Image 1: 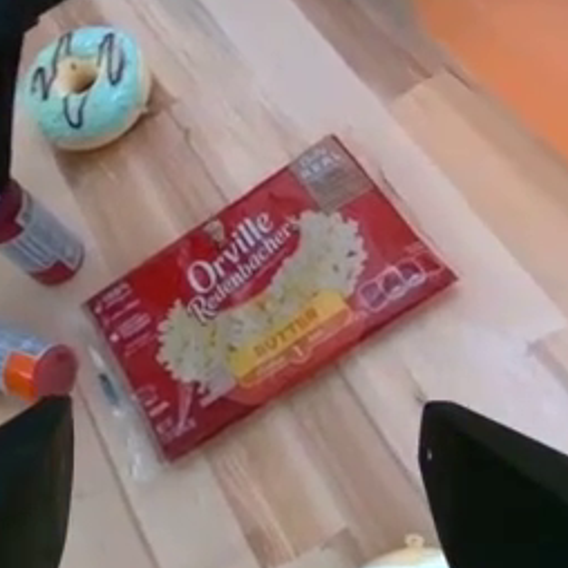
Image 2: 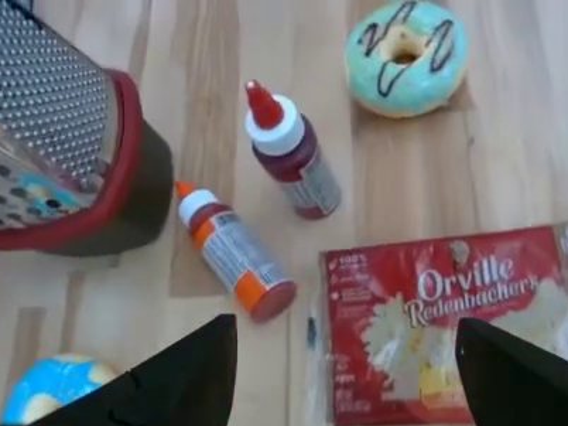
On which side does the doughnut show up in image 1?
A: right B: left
B
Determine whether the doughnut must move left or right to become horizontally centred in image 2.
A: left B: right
A
